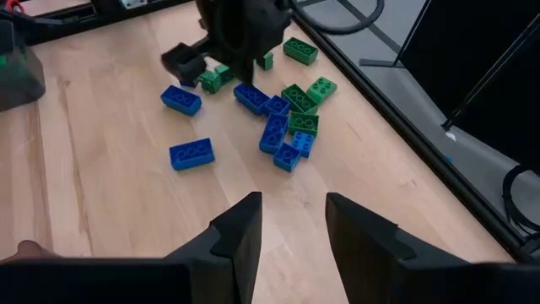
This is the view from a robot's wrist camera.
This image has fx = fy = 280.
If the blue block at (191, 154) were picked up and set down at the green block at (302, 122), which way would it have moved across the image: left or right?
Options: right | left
right

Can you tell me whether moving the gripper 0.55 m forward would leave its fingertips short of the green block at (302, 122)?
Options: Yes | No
No

